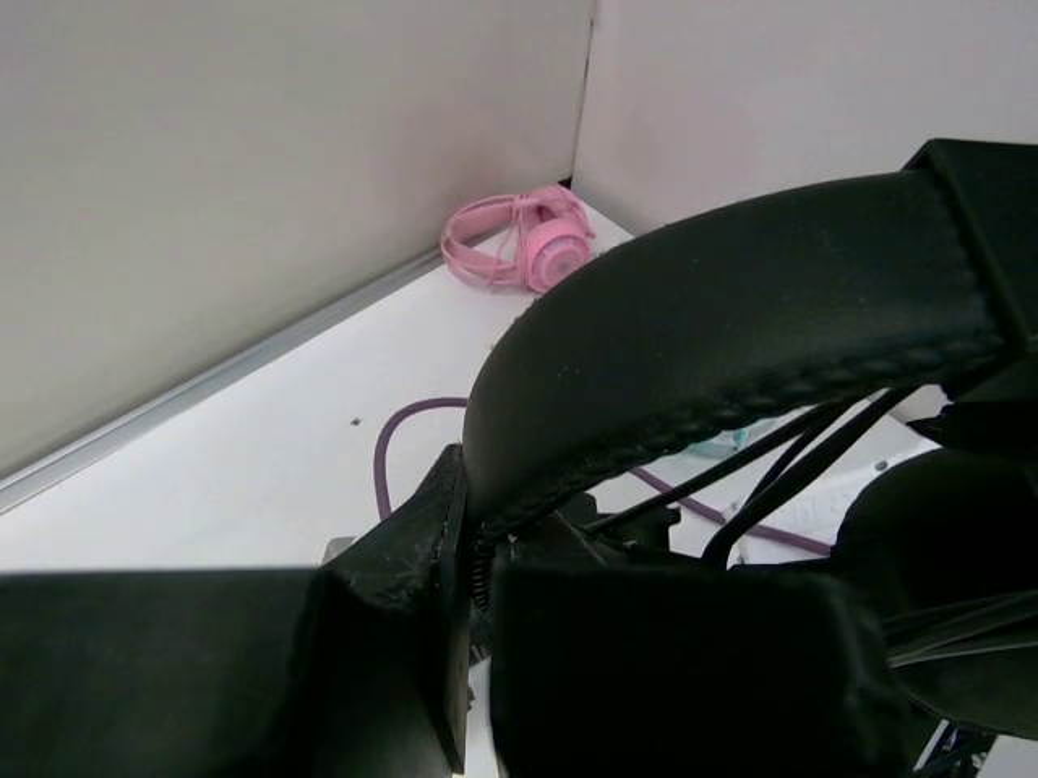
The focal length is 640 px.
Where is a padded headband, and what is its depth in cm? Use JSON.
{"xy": [740, 315], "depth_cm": 7.0}
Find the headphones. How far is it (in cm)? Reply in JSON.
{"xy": [549, 218], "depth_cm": 90.4}
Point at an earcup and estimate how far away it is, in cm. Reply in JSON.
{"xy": [943, 530], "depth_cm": 16.5}
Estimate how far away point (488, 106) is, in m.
0.84
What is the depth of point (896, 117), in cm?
64.7
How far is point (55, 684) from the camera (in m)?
0.03
